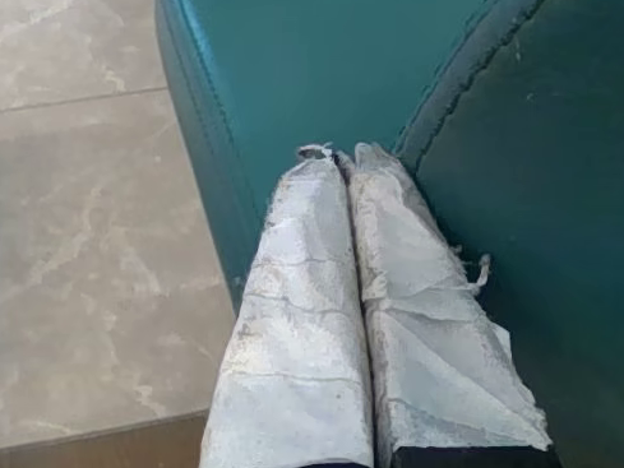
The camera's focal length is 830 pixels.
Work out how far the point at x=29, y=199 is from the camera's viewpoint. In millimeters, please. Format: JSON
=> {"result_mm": 1136}
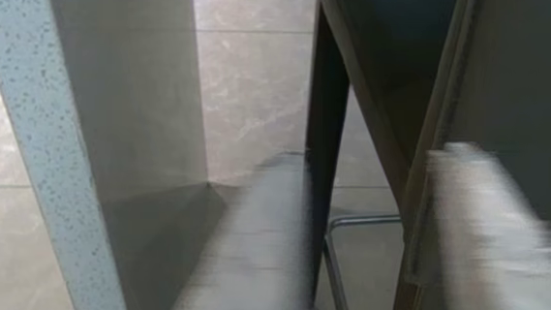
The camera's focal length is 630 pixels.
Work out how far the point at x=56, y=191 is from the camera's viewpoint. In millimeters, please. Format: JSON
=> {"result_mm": 381}
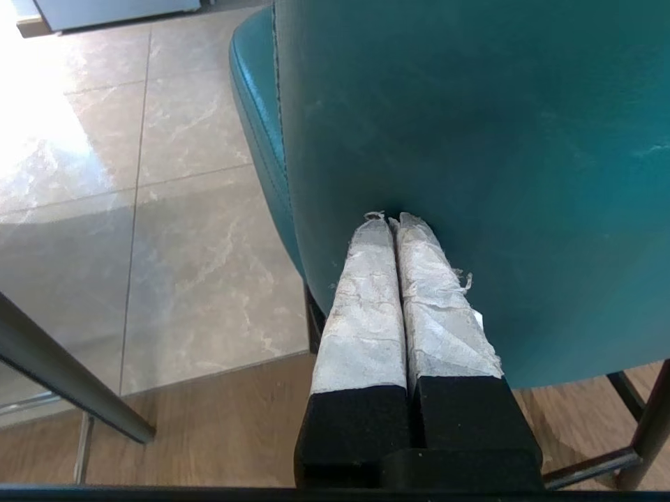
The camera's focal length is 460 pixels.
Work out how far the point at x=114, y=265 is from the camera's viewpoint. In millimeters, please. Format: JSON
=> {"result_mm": 1053}
